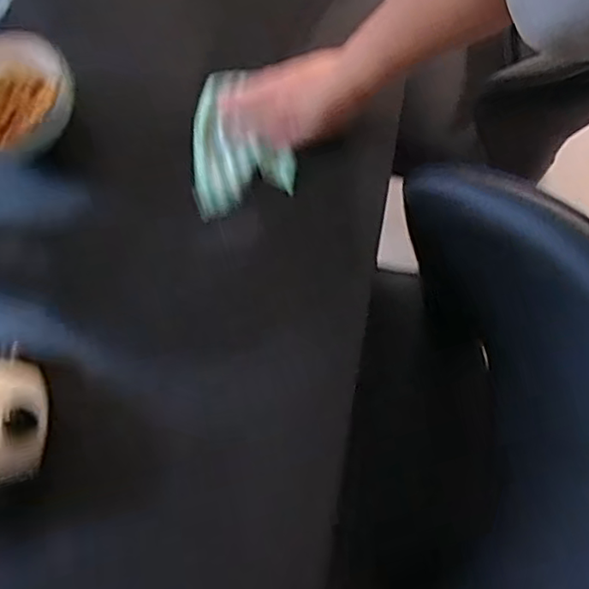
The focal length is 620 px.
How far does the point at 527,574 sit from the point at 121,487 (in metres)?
0.35

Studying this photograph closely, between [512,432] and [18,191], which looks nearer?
[512,432]

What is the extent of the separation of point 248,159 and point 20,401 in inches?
11.23

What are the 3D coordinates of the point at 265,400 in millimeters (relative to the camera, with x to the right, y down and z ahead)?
(-20, 87, 580)

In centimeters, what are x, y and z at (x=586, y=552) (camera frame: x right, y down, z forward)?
(22.4, 19.2, 48.1)

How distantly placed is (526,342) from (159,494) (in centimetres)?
34.1

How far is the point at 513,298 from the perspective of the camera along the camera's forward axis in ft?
1.87

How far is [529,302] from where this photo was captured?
55.4 cm

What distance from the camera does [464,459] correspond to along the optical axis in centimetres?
71.2

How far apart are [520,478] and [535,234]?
0.23 meters

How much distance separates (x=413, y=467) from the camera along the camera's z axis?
28.48 inches

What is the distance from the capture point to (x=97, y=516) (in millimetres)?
571

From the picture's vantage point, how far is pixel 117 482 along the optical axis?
0.57 m

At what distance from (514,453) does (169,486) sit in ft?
1.02

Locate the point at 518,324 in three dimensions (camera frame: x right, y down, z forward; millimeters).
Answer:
(213, 27, 571)

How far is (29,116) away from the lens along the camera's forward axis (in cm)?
67.3

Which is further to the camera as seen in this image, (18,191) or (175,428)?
(18,191)

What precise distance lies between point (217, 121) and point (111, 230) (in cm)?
15.2

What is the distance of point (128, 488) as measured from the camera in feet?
1.87

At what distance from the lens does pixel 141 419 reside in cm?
58.5
